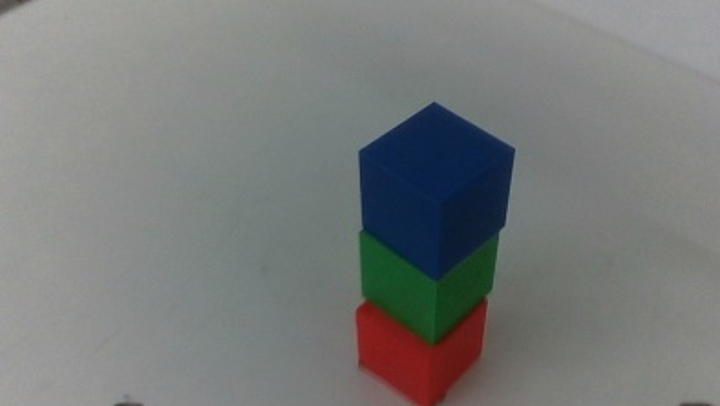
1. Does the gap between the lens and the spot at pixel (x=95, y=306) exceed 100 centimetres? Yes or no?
No.
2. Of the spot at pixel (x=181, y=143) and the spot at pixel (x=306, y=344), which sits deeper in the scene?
spot at pixel (x=181, y=143)
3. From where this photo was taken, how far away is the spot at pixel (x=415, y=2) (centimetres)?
72.2
